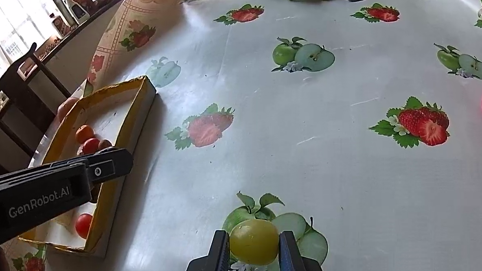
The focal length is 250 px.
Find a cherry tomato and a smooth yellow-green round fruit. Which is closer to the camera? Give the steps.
Cherry tomato: pixel (83, 221), depth ≈ 24.5 cm
Smooth yellow-green round fruit: pixel (253, 239), depth ≈ 11.7 cm
Depths: 11.7 < 24.5
Closer to the camera: smooth yellow-green round fruit
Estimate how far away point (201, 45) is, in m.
0.402
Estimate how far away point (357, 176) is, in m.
0.208
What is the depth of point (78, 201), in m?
0.090
